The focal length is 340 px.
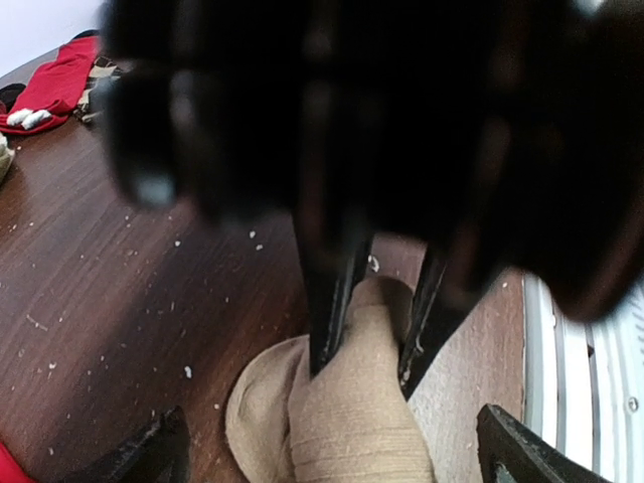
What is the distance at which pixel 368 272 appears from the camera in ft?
0.580

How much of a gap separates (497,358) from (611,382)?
0.092 metres

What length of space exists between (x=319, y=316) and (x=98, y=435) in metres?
0.107

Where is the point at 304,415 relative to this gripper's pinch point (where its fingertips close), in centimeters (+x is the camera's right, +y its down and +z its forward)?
(-0.9, -0.2, 0.3)

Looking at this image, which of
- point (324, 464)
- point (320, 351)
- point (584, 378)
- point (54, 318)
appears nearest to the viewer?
point (324, 464)

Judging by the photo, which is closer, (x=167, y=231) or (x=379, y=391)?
(x=379, y=391)

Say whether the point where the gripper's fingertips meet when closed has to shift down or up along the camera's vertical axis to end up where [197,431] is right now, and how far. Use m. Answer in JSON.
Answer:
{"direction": "down", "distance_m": 0.018}

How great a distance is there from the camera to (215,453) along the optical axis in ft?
0.360

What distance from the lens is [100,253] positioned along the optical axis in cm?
15.6

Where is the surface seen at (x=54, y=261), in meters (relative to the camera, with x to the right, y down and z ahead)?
(-0.155, 0.005, 0.146)

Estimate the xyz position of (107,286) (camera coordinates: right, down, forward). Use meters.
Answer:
(-0.113, 0.017, 0.145)

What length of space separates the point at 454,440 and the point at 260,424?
3.29 inches

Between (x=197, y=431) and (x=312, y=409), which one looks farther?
(x=197, y=431)

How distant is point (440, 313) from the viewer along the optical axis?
0.288ft

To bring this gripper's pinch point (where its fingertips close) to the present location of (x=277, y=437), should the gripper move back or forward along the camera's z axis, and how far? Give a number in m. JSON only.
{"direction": "forward", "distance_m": 0.020}

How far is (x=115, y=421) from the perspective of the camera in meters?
0.107

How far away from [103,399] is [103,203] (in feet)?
0.404

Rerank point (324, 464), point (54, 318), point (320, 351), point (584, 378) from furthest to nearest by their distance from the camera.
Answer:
point (584, 378)
point (54, 318)
point (320, 351)
point (324, 464)

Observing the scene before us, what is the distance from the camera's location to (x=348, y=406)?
0.088 metres

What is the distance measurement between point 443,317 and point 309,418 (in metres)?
0.049

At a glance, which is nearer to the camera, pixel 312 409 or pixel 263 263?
pixel 312 409

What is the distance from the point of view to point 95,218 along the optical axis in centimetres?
17.0

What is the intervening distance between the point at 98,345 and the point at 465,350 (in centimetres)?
17.7

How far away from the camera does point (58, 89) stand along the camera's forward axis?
0.749ft

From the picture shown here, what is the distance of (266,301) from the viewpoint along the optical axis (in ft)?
0.516

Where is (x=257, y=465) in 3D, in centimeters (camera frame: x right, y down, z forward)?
(-2.7, 7.9, 10.7)

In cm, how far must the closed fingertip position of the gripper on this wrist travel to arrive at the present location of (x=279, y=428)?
3.4
